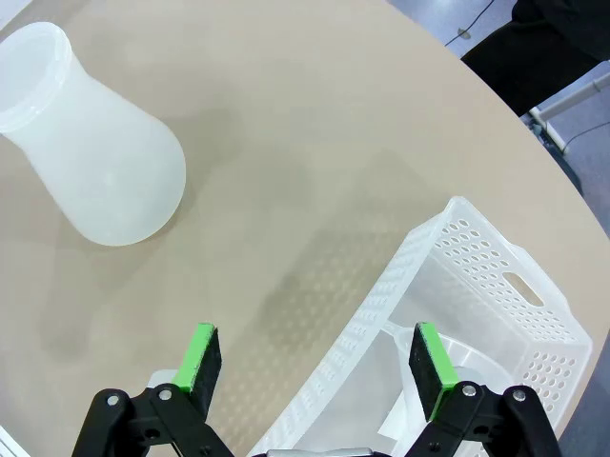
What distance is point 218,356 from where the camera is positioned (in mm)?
140

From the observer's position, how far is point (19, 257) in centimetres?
22.3

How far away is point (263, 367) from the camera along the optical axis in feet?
0.818

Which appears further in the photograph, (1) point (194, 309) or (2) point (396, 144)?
(2) point (396, 144)

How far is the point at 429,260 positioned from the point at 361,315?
0.285 feet

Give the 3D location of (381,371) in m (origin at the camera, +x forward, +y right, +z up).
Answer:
(0.265, 0.061, -0.113)

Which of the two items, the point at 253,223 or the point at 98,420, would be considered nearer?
the point at 98,420

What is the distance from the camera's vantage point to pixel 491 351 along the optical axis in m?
0.285

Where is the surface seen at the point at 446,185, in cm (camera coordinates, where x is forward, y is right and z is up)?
(29.8, 12.8, 4.5)

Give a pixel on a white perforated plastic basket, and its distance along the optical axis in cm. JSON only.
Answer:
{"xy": [496, 276], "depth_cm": 25.0}

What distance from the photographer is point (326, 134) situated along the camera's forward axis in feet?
0.928

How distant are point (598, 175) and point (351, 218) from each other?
2.194 m

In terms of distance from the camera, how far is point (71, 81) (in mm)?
105

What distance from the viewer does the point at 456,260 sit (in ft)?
0.894

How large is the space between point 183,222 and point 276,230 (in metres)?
0.072

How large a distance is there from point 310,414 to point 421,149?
0.238 meters

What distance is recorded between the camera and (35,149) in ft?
0.366

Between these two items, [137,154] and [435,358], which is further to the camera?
[137,154]
